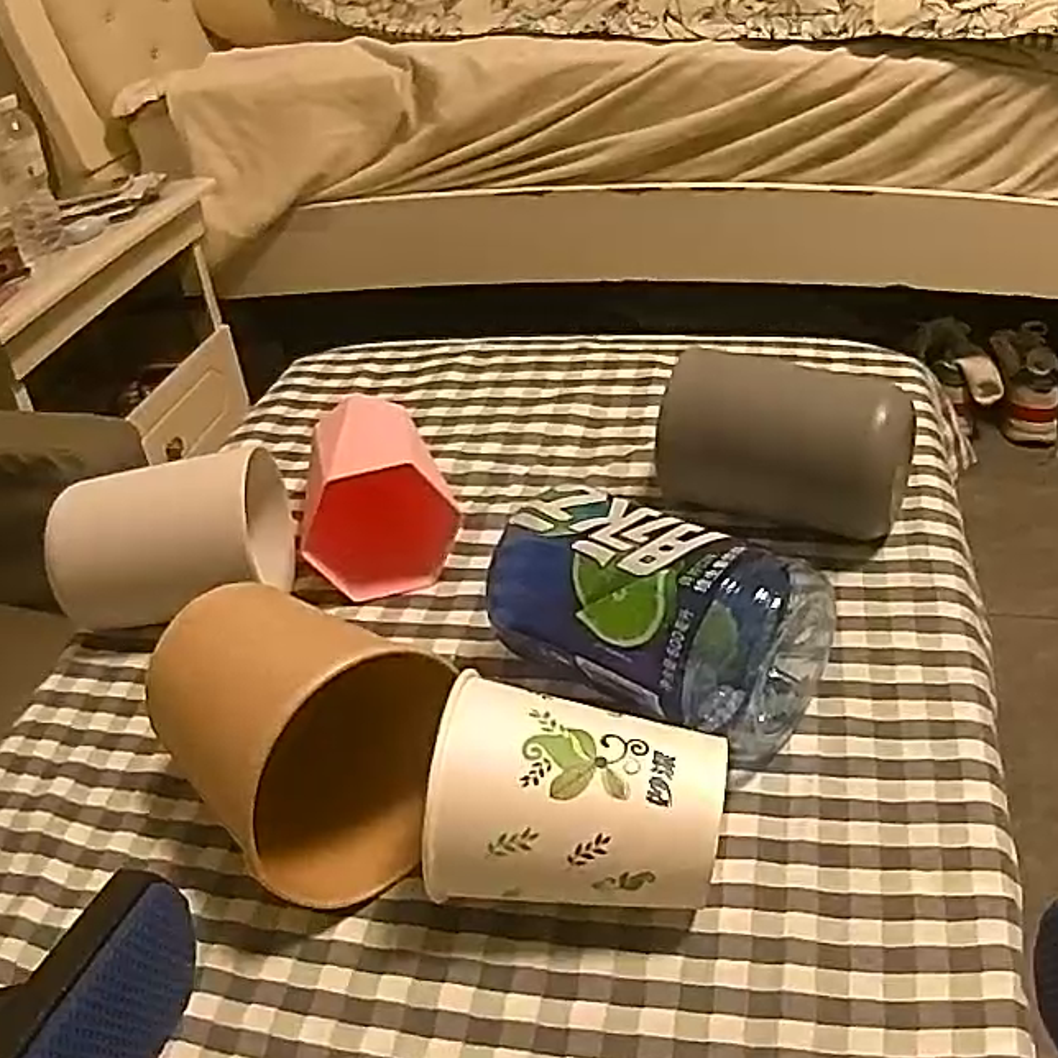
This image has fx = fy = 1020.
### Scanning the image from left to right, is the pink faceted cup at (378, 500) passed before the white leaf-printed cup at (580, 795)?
Yes

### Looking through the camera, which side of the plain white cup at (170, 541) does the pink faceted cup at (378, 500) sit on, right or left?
Right

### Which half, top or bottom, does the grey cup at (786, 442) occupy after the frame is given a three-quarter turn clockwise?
Top

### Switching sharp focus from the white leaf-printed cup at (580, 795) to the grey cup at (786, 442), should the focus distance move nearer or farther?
Farther

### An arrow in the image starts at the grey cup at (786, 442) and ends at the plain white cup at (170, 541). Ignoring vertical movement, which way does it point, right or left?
Left

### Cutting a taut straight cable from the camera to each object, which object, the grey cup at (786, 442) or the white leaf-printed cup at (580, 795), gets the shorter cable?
The white leaf-printed cup

